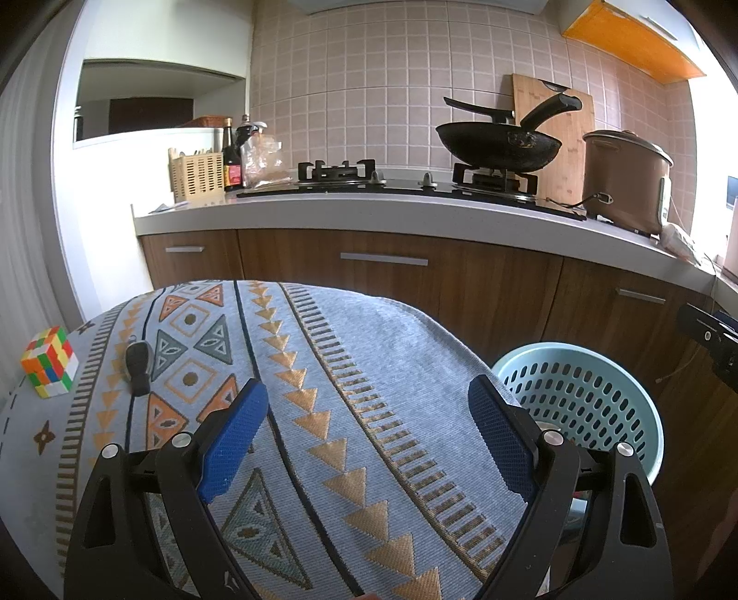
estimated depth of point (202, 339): 26.5 cm
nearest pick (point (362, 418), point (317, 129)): point (362, 418)
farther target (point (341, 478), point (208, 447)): point (341, 478)
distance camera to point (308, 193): 50.2 cm
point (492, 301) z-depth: 43.7 cm
